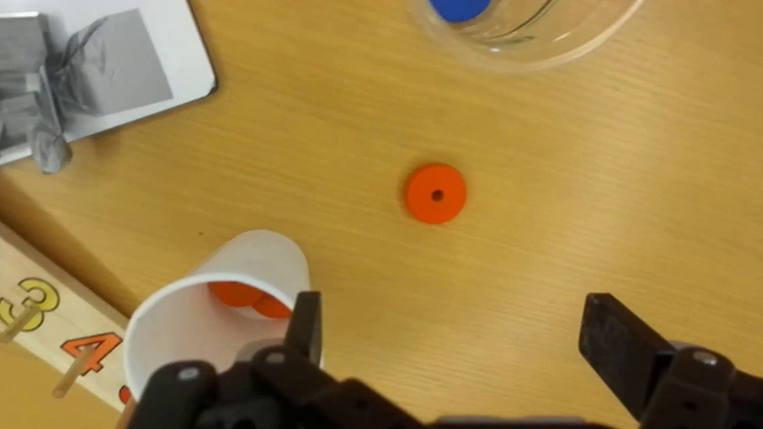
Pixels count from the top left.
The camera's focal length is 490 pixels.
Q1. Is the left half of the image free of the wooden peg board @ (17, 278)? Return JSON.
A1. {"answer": "no"}

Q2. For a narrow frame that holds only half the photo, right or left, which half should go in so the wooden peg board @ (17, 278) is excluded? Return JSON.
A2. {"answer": "right"}

